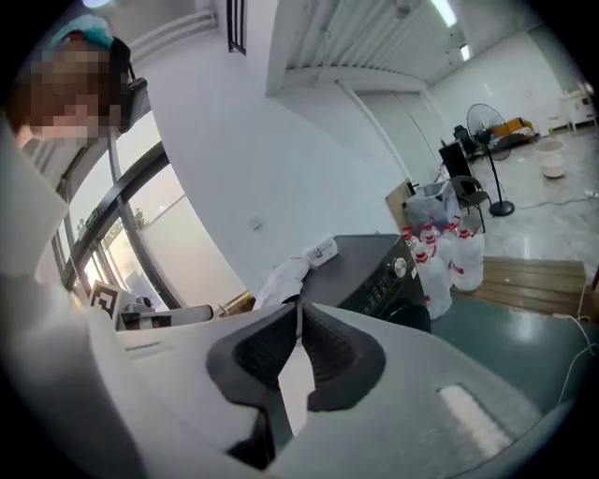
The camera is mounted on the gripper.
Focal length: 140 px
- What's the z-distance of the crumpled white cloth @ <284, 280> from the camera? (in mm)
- 535 millimetres
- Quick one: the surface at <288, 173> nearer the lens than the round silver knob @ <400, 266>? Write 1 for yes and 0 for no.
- 0
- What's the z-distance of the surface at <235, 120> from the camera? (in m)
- 1.078 metres
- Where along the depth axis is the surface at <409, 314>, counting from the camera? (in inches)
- 14.8 inches
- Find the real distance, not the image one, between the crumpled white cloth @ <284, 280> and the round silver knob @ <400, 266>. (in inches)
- 16.3 inches
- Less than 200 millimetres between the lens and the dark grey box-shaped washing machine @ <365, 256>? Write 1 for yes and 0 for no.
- 0
